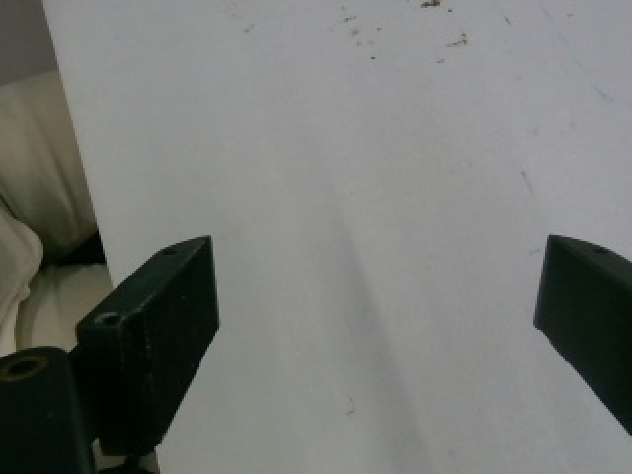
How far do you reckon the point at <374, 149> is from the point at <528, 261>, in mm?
104 millimeters
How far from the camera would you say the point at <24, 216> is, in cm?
41.8 centimeters
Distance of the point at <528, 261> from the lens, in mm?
222 millimeters
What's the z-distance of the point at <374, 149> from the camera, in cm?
24.4 centimeters
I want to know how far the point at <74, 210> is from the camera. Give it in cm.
43.7 centimeters
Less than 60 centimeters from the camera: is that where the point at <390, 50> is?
yes
